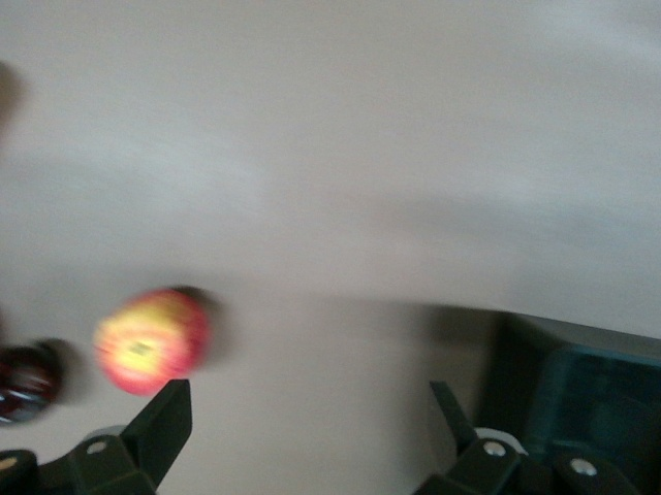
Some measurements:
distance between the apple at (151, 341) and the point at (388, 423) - 8.2 in
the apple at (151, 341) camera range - 10.7 in
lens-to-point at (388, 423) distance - 13.7 in
